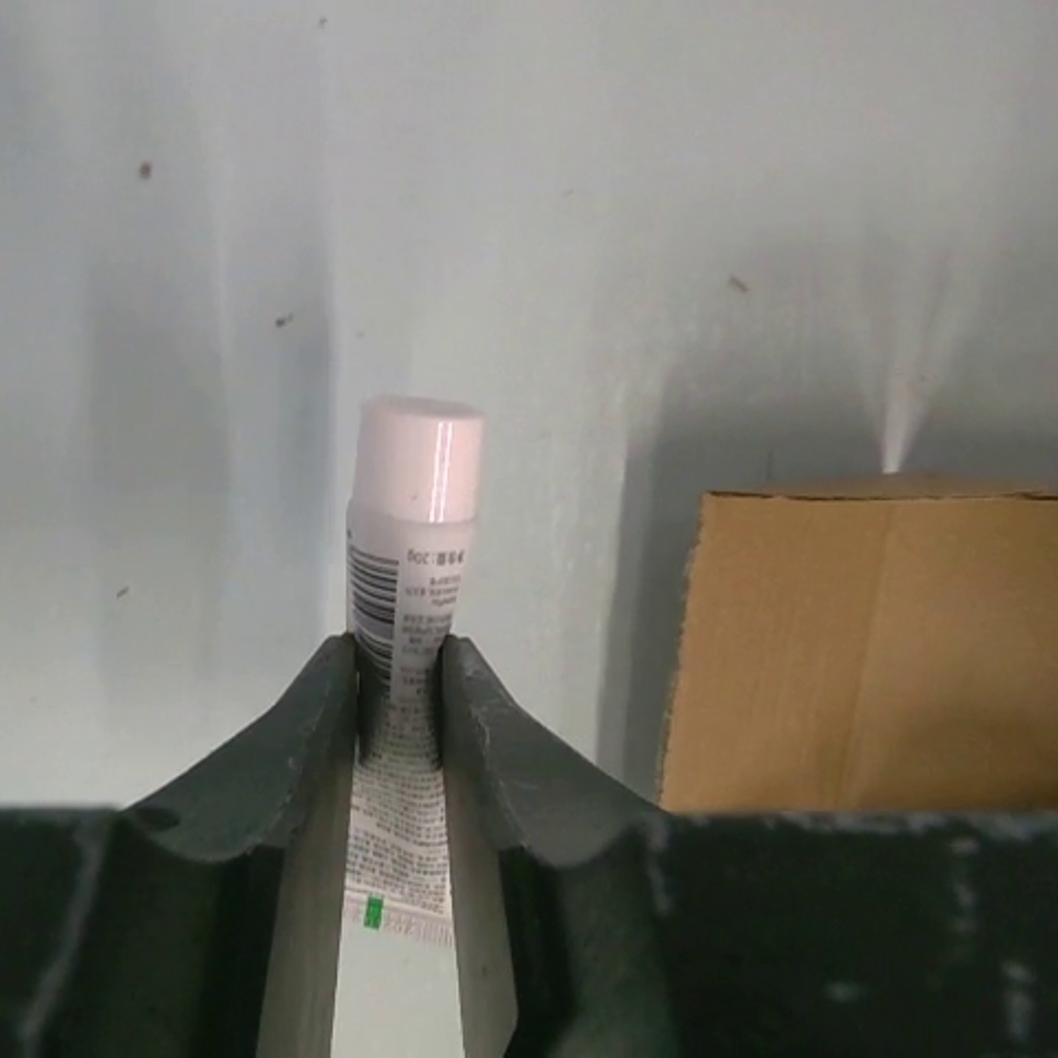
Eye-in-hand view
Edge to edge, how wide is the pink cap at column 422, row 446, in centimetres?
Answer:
2
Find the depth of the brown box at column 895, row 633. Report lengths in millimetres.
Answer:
214
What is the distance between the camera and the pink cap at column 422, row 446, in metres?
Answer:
0.13
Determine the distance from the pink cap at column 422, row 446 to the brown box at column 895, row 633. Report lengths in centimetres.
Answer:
15
